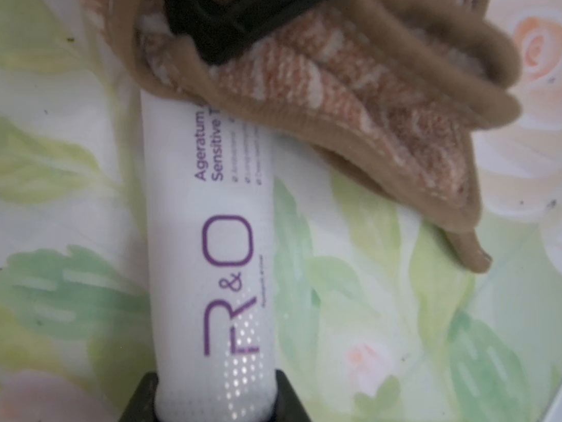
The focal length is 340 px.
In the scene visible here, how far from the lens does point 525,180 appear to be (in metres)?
0.149

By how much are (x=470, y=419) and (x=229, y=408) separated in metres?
0.096

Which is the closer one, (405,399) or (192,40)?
(192,40)

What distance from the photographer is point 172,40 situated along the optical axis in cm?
7.8

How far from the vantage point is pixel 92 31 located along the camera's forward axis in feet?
0.309

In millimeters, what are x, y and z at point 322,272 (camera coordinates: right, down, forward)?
(12, 18, 115)

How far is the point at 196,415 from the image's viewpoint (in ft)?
0.244

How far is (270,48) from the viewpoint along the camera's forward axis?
81 mm

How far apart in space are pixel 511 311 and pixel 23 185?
16.7 cm

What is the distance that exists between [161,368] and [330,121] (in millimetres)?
68

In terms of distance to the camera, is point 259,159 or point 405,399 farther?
point 405,399

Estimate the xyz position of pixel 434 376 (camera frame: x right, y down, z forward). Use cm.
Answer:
(4.9, 5.2, 12.8)

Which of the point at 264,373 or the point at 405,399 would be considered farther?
the point at 405,399

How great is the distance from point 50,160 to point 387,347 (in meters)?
0.118

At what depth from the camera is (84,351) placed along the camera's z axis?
0.086m

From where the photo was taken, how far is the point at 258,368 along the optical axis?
82 mm

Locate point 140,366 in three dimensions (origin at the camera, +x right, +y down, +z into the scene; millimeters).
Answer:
(-40, 40, 92)

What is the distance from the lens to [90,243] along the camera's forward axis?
0.090 metres

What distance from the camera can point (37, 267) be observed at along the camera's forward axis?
0.084 metres

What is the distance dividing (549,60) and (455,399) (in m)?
0.130

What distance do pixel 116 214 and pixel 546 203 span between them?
15.8 centimetres
